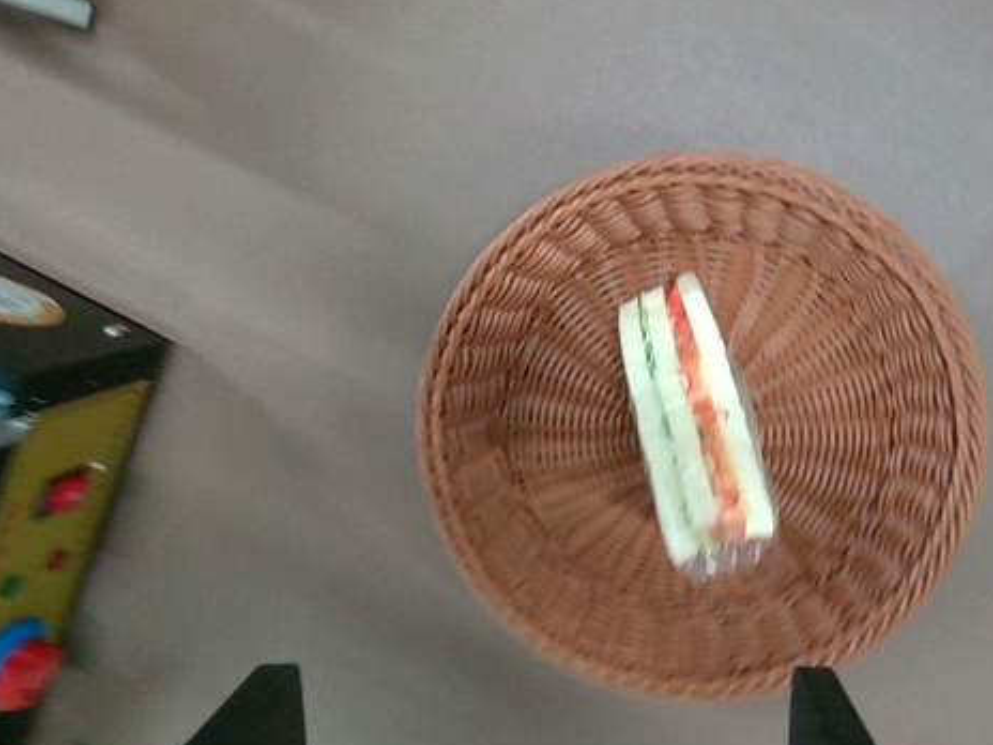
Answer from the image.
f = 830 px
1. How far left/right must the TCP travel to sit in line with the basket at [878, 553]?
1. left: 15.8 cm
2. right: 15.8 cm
2.
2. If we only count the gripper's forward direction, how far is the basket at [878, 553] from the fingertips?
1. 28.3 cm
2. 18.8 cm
1.
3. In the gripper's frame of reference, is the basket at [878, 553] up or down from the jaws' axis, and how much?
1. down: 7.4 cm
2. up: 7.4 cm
1.
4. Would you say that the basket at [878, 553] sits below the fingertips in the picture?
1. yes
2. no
2.
